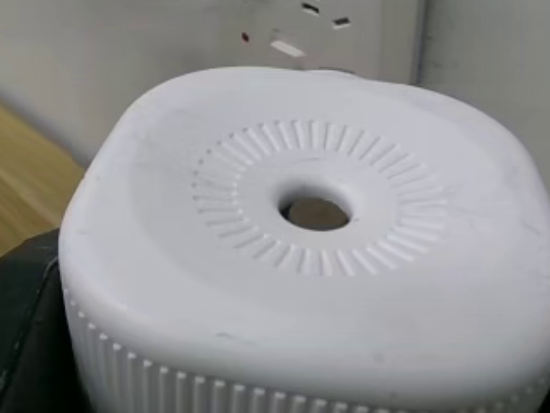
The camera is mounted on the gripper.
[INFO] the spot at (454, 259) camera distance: 2.9 inches
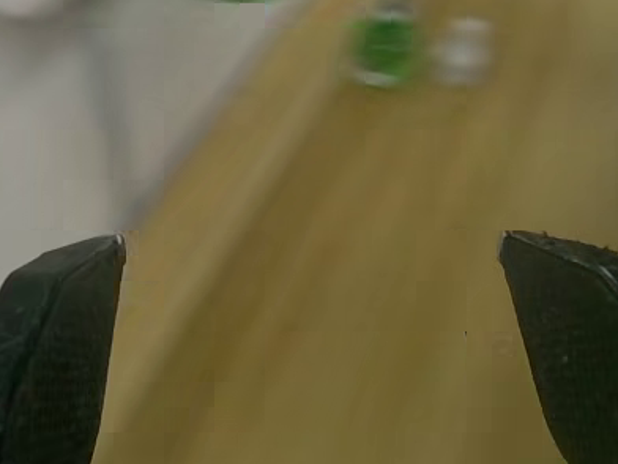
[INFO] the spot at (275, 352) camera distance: 11.9 inches
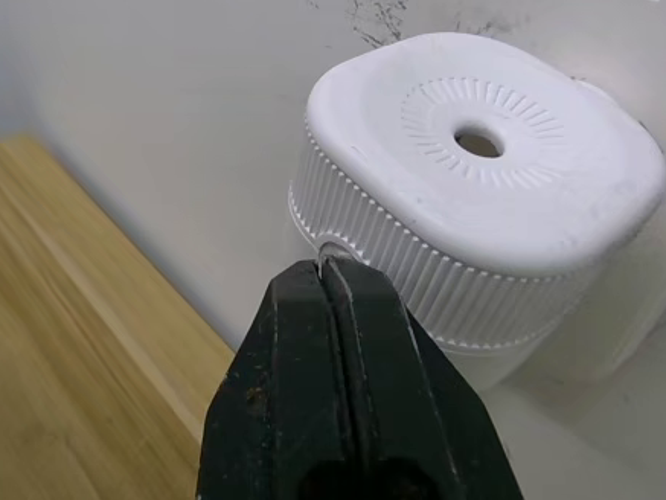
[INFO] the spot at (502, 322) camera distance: 3.8 inches
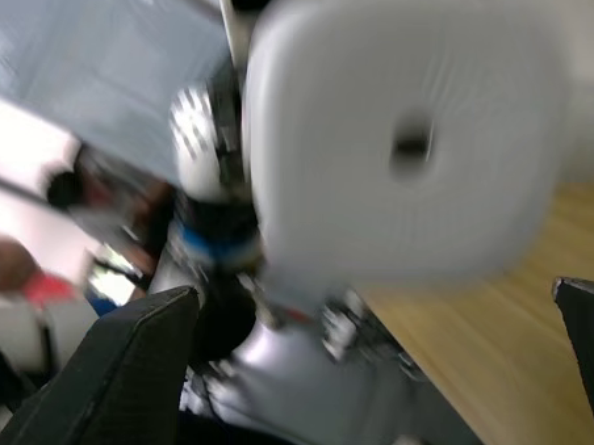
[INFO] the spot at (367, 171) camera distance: 3.3 inches
